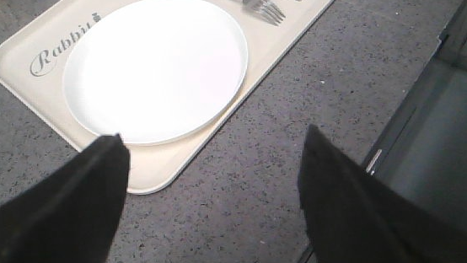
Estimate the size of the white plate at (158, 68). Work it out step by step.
Actual span ≈ 18.1 cm
Edge pixels: (68, 106), (242, 34)
Span in the image = sqrt((242 - 68)^2 + (106 - 34)^2) = 188 px
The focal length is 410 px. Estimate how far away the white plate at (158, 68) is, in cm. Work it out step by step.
Distance = focal length * actual span / span in the image = 410 * 18.1 / 188 = 39.5 cm
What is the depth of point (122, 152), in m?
0.113
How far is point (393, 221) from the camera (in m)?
0.075
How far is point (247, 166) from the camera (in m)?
0.346
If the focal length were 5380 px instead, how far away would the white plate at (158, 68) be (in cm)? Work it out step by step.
Distance = focal length * actual span / span in the image = 5380 * 18.1 / 188 = 518.0 cm
